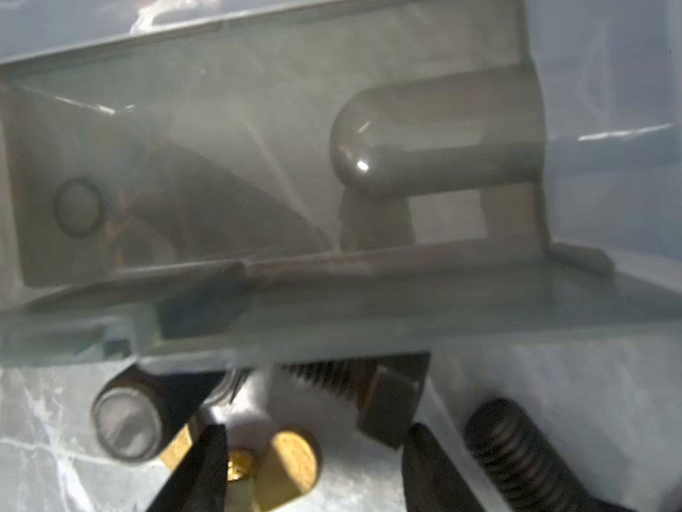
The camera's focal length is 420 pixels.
### How far ahead of the fingertips, along the gripper's axis, is the brass wing nut @ (289, 469) in centimetres?
0.6 centimeters

### left/right + up/down from the tool axis to the brass wing nut @ (289, 469)
Use centimetres.
left by 0.5 centimeters, then down by 1.7 centimeters

